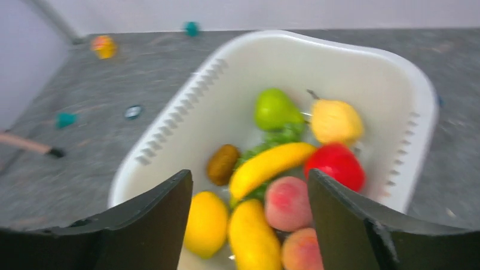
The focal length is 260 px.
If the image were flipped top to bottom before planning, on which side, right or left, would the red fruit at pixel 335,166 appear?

Right

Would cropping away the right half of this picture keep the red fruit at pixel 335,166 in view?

No

